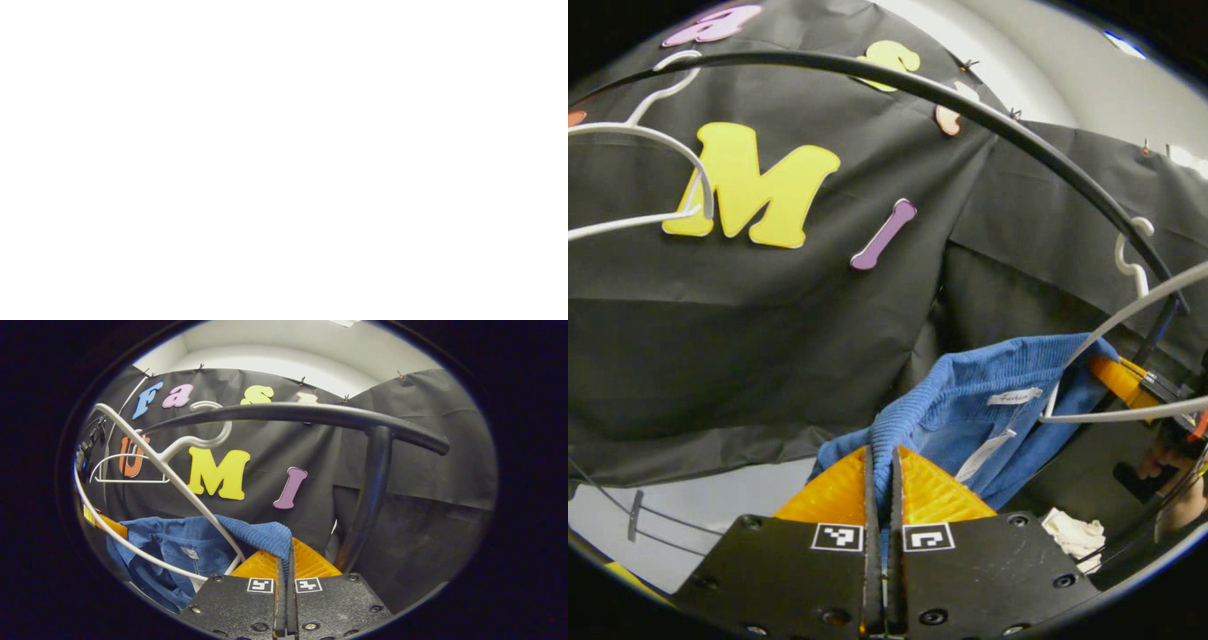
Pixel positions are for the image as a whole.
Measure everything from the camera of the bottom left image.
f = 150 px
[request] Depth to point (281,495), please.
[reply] 80.7 cm
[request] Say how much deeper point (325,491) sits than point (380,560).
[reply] 42.1 cm
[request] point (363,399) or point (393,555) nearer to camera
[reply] point (393,555)
